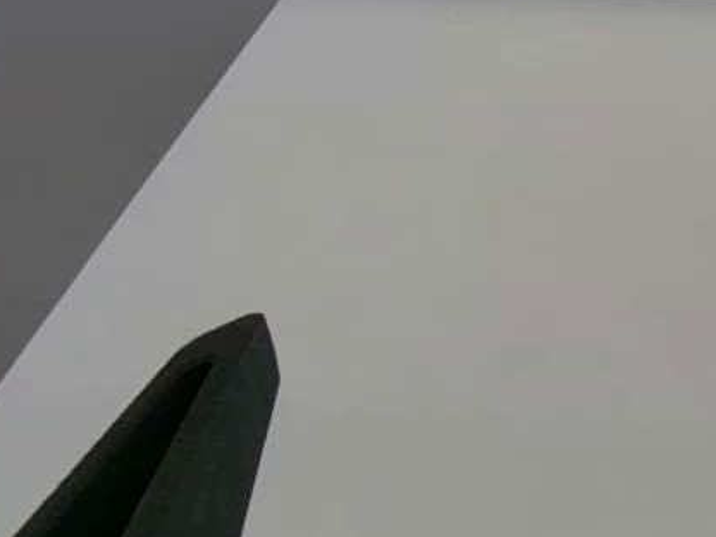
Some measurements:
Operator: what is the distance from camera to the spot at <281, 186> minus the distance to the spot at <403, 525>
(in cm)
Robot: 18.8 centimeters.
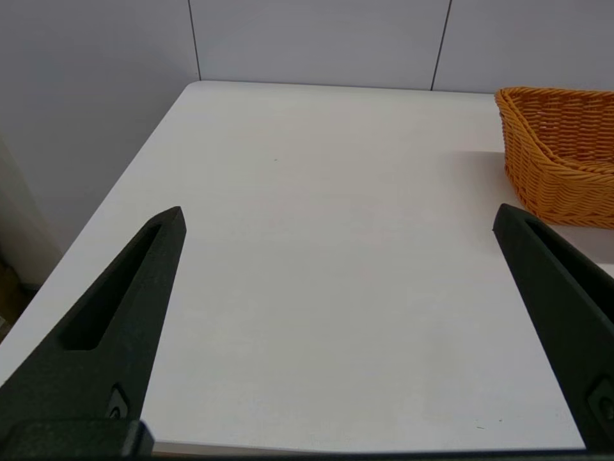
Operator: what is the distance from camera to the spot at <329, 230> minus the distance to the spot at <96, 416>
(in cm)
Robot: 36.6 centimeters.
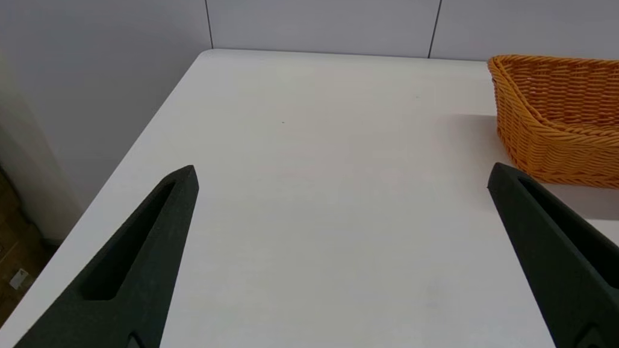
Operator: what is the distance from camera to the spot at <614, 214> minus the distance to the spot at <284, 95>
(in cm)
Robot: -19.0 centimeters.
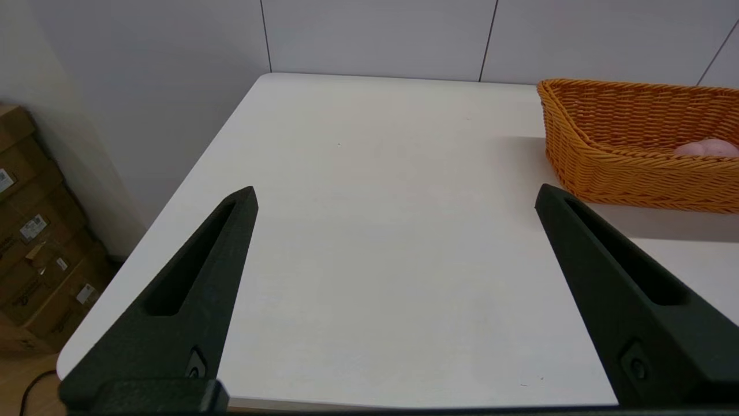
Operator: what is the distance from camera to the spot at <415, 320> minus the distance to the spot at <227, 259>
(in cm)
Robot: 22.7 centimeters.
